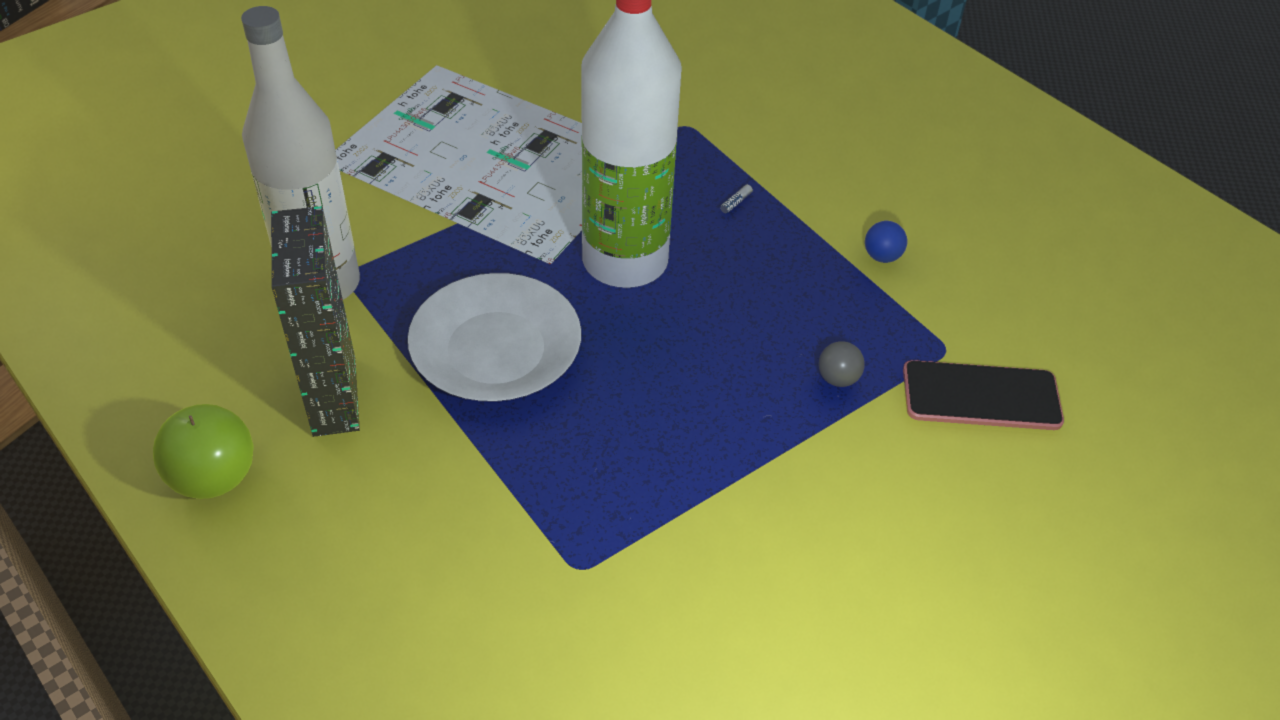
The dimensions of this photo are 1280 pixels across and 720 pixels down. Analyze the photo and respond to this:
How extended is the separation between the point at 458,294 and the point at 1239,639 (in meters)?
0.747

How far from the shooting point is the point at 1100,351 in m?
1.193

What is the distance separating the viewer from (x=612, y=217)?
1.160 m

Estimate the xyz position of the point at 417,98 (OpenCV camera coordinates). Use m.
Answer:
(-0.256, -0.301, 1.416)

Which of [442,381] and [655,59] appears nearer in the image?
[655,59]

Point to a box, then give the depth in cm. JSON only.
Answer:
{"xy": [314, 319], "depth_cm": 98.5}

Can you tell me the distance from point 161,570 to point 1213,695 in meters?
0.842

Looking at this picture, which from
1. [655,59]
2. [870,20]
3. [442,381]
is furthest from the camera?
[870,20]

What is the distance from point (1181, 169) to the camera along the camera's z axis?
2.718 m

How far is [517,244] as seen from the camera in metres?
1.263

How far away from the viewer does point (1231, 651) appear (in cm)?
98.3

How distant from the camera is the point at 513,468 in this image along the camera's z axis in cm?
107.7

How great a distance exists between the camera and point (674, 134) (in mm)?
1118

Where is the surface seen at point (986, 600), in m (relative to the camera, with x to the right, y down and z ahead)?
(0.284, 0.197, 1.007)

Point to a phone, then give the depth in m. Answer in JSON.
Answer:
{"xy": [982, 395], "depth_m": 1.139}

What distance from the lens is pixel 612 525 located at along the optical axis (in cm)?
104.2

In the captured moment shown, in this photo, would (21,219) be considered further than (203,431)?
Yes

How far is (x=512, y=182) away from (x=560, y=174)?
0.053m

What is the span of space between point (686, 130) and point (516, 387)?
42.8cm
